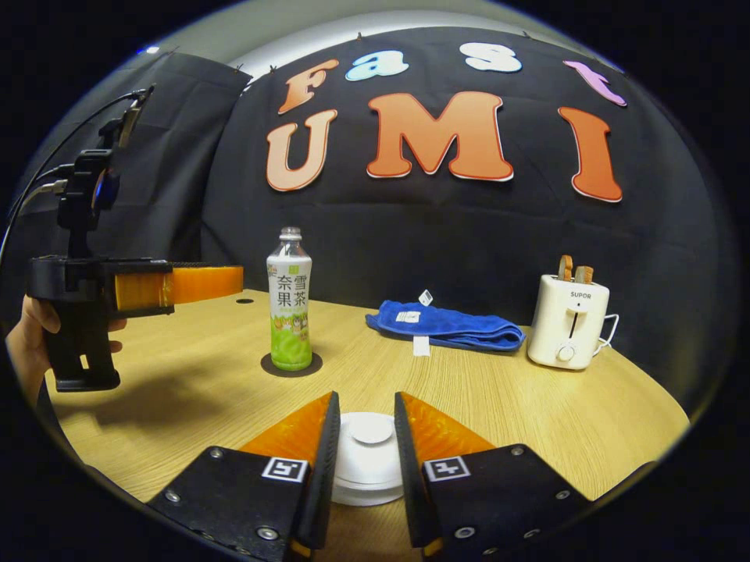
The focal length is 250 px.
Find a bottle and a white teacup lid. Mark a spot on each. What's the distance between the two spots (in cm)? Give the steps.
Bottle: pixel (289, 311), depth ≈ 30.3 cm
White teacup lid: pixel (367, 460), depth ≈ 8.8 cm
Offset in the image plane ≈ 11.0 cm
Depth offset = 30.3 − 8.8 = 21.5 cm
Distance = √(offset in the image plane² + depth offset²) = √(11.0² + 21.5²) = 24.2 cm
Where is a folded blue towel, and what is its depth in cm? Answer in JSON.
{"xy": [448, 325], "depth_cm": 46.8}
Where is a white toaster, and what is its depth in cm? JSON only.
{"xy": [569, 328], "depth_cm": 28.2}
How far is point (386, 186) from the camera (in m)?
0.584
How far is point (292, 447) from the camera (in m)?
0.080
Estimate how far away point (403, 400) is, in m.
0.127
